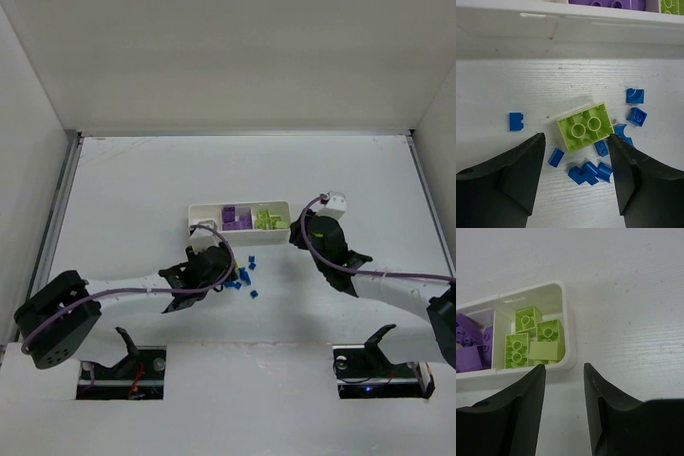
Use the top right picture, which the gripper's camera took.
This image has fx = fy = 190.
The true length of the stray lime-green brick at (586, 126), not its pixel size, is 1.8 inches.
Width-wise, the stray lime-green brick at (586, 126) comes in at 1.3 inches.
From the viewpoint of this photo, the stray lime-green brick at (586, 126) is 6.6 inches away.
